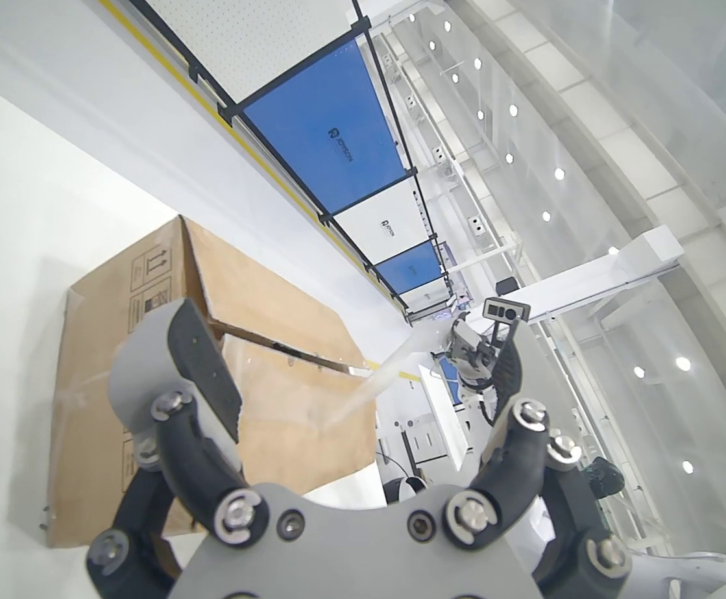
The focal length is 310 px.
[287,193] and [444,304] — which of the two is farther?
[444,304]

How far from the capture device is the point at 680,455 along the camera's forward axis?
4.824 meters

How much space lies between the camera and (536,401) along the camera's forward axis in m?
0.083

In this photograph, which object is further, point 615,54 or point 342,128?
point 615,54

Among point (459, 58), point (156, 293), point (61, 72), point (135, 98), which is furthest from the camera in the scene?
point (459, 58)

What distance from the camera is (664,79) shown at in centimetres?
399.7

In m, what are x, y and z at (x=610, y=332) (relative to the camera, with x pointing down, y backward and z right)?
(0.691, -6.355, 5.167)

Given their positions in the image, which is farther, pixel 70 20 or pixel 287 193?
pixel 287 193

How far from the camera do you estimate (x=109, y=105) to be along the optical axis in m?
1.248

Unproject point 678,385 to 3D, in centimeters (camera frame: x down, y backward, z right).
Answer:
(147.2, -497.5, 538.8)

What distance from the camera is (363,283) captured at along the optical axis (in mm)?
4221

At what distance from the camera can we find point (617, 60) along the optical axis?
4.507 m

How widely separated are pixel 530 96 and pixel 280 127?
5.981 m

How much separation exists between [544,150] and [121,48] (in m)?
6.984

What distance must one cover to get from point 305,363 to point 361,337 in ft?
9.764

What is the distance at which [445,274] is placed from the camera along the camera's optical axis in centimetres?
547.1

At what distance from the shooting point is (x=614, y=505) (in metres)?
5.452

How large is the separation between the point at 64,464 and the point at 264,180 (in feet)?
8.350

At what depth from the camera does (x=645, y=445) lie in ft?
17.934

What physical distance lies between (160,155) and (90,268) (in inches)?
57.90

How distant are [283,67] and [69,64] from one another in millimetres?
1298

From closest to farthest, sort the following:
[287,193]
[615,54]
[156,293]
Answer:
[156,293] → [287,193] → [615,54]

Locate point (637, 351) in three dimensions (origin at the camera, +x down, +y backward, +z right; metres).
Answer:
(1.061, -6.140, 5.606)
